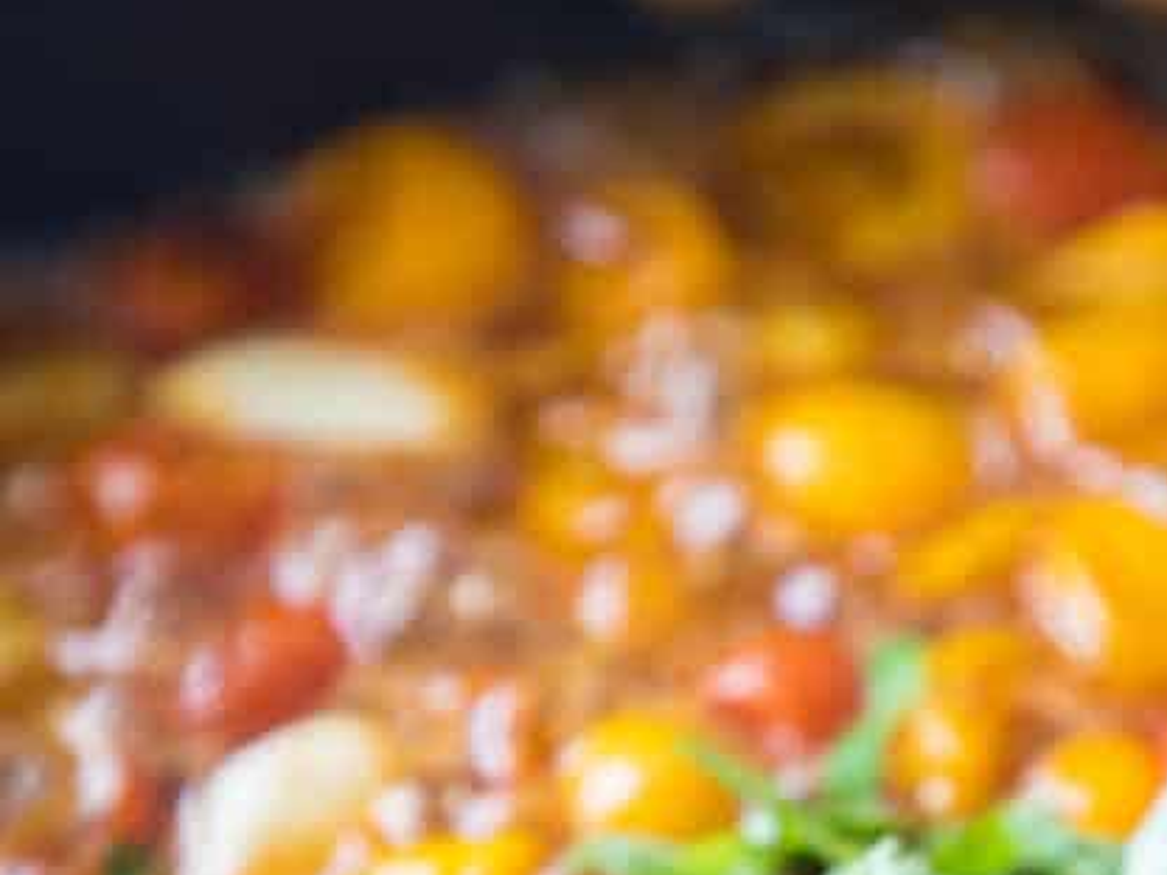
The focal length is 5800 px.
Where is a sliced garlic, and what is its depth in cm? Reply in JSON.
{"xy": [321, 394], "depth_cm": 58.3}
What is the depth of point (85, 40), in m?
0.592
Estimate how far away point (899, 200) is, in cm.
61.6
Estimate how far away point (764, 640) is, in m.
0.550
